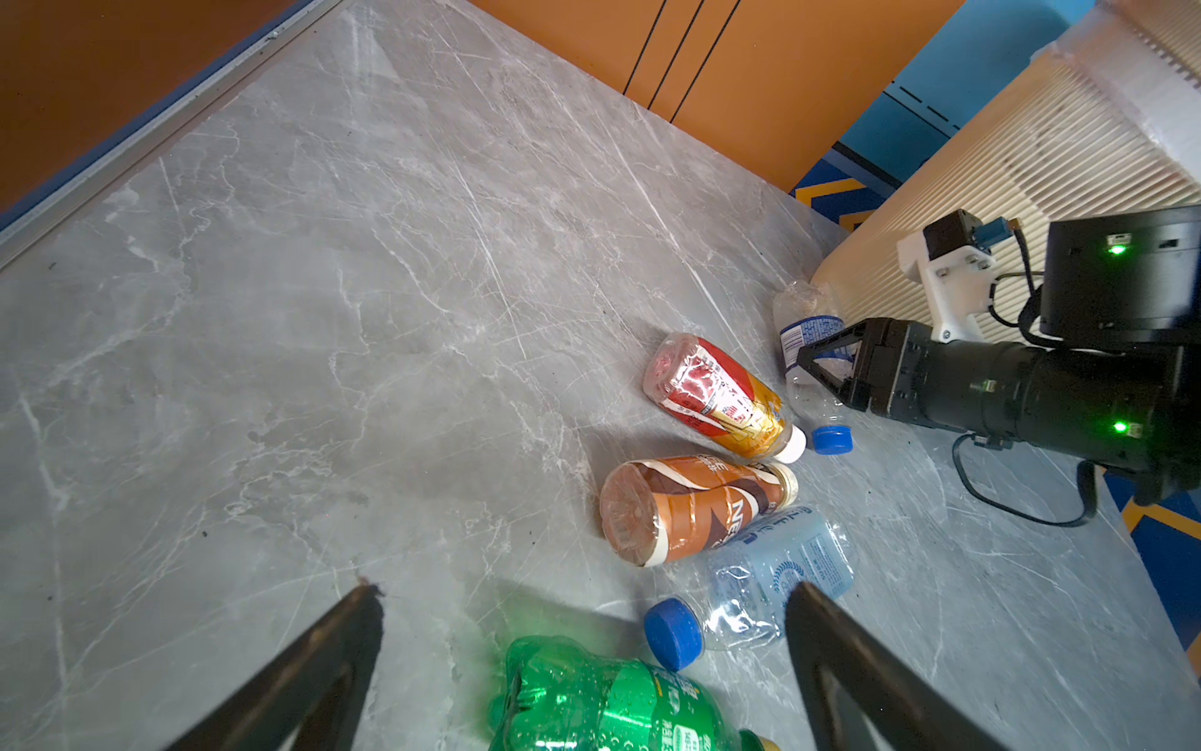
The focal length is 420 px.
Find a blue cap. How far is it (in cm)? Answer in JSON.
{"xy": [669, 624], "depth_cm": 23.6}
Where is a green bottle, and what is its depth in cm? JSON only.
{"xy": [582, 702], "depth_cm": 19.1}
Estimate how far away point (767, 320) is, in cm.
45.8
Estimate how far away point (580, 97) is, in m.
0.507
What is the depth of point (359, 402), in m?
0.264
